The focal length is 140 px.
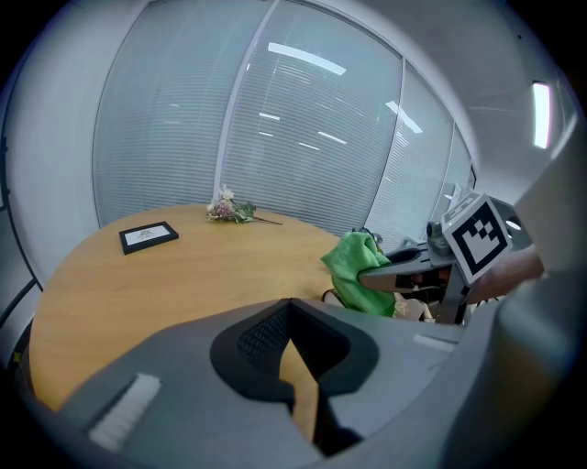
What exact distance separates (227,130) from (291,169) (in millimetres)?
406

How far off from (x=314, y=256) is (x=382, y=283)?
287 millimetres

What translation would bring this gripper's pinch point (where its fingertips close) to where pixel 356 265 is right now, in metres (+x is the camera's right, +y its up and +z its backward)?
(0.085, 0.007, -0.077)

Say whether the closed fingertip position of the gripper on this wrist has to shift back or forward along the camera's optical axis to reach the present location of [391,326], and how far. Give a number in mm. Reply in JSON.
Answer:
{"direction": "back", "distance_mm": 57}

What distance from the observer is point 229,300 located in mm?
216

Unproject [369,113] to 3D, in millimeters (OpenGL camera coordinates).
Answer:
(526, 821, -694)

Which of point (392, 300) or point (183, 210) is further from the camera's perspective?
point (183, 210)

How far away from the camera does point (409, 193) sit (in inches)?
41.18

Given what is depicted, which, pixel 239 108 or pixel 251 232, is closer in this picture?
pixel 251 232

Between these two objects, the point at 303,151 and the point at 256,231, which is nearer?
the point at 256,231

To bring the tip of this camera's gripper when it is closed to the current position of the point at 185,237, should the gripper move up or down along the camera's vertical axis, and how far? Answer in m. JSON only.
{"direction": "up", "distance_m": 0.040}

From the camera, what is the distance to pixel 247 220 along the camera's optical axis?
1.802 feet

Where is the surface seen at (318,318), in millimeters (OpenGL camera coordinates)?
(15, -49, -71)

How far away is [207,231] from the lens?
406mm

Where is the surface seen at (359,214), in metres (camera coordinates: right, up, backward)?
(0.519, 0.141, -1.007)

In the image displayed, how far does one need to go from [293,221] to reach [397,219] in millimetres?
1077

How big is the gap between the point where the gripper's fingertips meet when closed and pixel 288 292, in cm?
17.8

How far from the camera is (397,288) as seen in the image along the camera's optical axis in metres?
0.14

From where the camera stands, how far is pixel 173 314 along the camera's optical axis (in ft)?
0.51

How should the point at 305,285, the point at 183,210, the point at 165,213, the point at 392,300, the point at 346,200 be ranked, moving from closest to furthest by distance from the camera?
the point at 392,300, the point at 305,285, the point at 165,213, the point at 183,210, the point at 346,200

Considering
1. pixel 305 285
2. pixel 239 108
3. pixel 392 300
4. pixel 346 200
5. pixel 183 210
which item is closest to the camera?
pixel 392 300

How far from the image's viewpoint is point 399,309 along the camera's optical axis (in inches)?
8.89

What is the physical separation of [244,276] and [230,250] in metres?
0.10

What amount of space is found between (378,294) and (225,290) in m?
0.26

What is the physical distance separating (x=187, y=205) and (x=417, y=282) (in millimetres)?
794

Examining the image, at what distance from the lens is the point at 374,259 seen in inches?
7.05

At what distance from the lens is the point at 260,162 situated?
2.327ft
